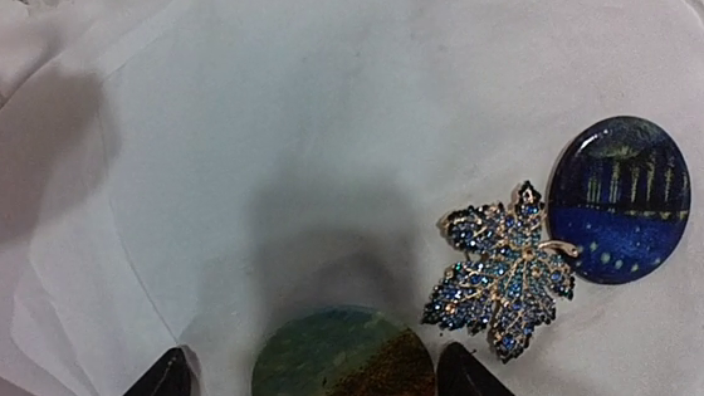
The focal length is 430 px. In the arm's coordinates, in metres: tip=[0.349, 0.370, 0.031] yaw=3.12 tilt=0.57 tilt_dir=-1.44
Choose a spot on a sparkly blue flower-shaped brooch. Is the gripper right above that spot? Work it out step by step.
Sparkly blue flower-shaped brooch: at (498, 292)
Where the gripper would land: (313, 369)
Gap right in the picture ≈ 0.045 m
Gap up in the picture ≈ 0.017 m
Picture right, in the arm's axes = (cos(yaw), sin(yaw)) = (cos(3.12), sin(3.12)) = (-1.000, 0.022)
Picture up, in the arm's axes = (-sin(yaw), cos(yaw)) = (-0.022, -1.000)
Move = gap right * picture right + gap up * picture up = 0.045 * (-1.000, 0.022) + 0.017 * (-0.022, -1.000) = (-0.045, -0.016) m
Goal = tip + move = (0.349, 0.370) + (-0.045, -0.016) = (0.304, 0.354) m
Distance to move = sqrt((-0.045)^2 + (-0.016)^2) = 0.048 m
Lined up (within 0.02 m)? 0.048 >= 0.02, so no
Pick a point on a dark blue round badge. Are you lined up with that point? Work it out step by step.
Dark blue round badge: at (617, 200)
Where the gripper would land: (313, 369)
Gap right in the picture ≈ 0.079 m
Gap up in the picture ≈ 0.037 m
Picture right, in the arm's axes = (cos(yaw), sin(yaw)) = (cos(3.12), sin(3.12)) = (-1.000, 0.022)
Picture up, in the arm's axes = (-sin(yaw), cos(yaw)) = (-0.022, -1.000)
Move = gap right * picture right + gap up * picture up = 0.079 * (-1.000, 0.022) + 0.037 * (-0.022, -1.000) = (-0.080, -0.035) m
Goal = tip + move = (0.349, 0.370) + (-0.080, -0.035) = (0.269, 0.335) m
Distance to move = sqrt((-0.080)^2 + (-0.035)^2) = 0.087 m
Lined up (within 0.02 m)? 0.087 >= 0.02, so no
